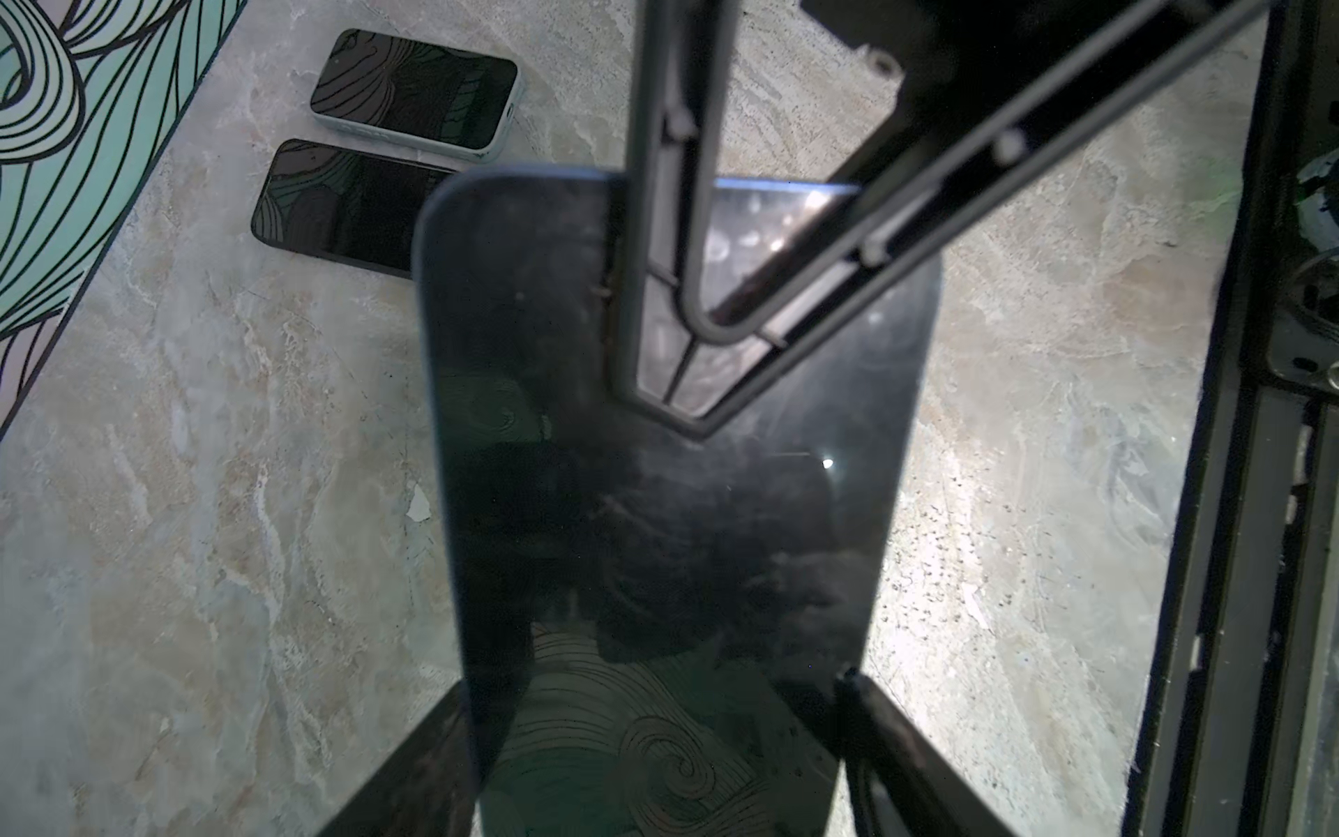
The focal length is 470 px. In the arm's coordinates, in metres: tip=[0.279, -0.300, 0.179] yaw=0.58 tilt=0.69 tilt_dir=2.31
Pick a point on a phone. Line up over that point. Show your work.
Phone: pixel (429, 97)
Where the gripper would land: (655, 703)
Gap right in the image ≈ -0.178 m
Gap up in the image ≈ 0.316 m
Image right, in the arm's axes = (cos(yaw), sin(yaw)) = (cos(0.58), sin(0.58)) = (0.836, 0.548)
Image up, in the arm's axes = (-sin(yaw), cos(yaw)) = (-0.548, 0.836)
Move = gap right × image right + gap up × image up = -0.178 × (0.836, 0.548) + 0.316 × (-0.548, 0.836) = (-0.322, 0.167) m
Goal = tip + move = (0.279, -0.300) + (-0.322, 0.167) = (-0.043, -0.133) m
Length of the move = √((-0.322)² + 0.167²) = 0.363 m
Already lined up (within 0.02 m)? 0.363 ≥ 0.02, so no
